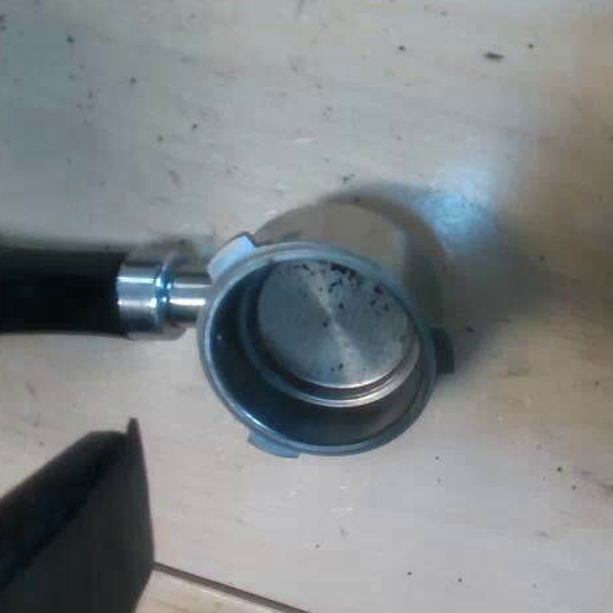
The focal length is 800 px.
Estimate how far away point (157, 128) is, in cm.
23.3
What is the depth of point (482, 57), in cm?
21.2
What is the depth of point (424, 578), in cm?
24.2
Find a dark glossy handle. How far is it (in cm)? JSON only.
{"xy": [15, 290], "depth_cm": 22.6}
